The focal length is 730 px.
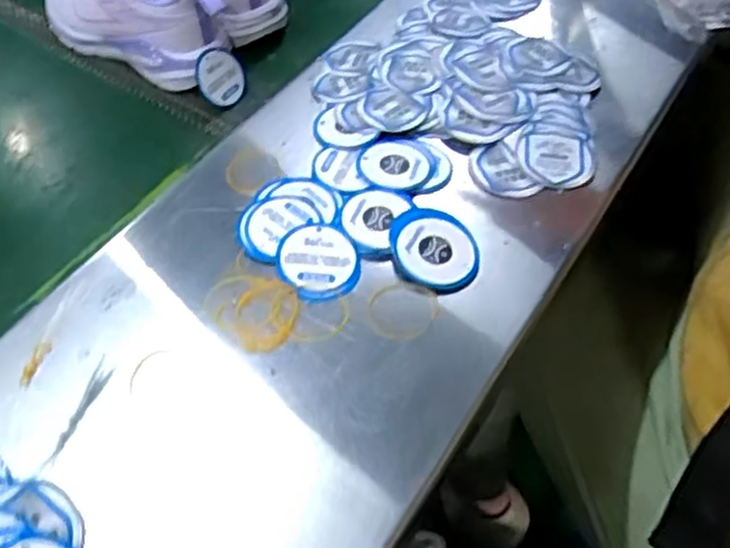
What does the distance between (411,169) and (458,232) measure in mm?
60

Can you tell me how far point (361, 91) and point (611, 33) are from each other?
0.241 metres

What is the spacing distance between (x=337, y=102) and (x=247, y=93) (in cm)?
9.7

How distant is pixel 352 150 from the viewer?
49.5 cm

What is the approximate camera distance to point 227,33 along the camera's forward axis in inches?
23.28

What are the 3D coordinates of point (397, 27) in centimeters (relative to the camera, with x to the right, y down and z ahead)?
(2.6, -20.1, 58.0)

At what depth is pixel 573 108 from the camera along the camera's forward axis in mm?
515

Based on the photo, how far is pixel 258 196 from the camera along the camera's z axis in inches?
18.45

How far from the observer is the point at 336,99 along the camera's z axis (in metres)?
0.528

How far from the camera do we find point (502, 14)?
59.8cm

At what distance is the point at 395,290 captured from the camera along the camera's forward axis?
43.3 centimetres

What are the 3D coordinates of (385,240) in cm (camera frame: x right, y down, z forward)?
(1.0, -2.3, 45.0)

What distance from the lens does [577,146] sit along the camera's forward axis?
0.496 meters

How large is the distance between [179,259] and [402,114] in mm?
188

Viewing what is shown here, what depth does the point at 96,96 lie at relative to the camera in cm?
59.6

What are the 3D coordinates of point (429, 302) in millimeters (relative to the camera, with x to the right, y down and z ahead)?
(33, 13, 428)
